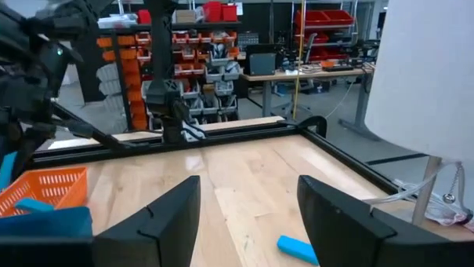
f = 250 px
(1) How far do the arm's fingertips sit from the blue eraser at pixel column 291, row 246?
Solution: 10.9 inches
